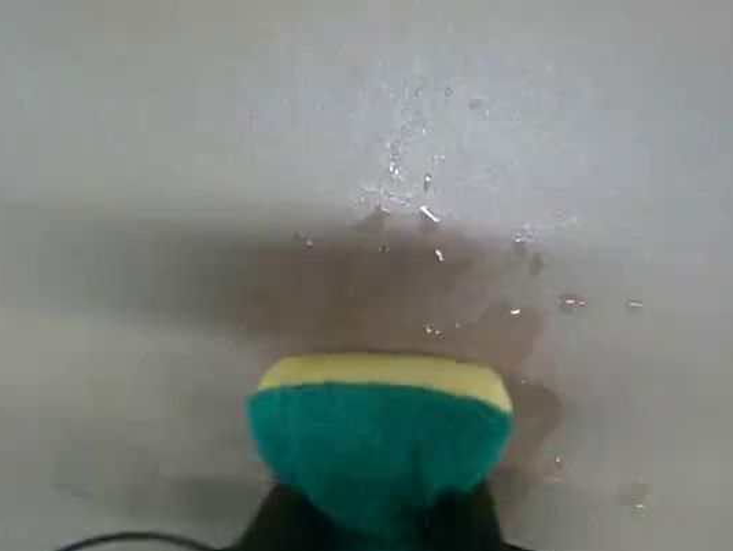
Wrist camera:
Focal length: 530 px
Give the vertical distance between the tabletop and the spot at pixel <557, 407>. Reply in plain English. Its height is 0.0 cm.
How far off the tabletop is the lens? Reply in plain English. The camera is at 15.5 cm.
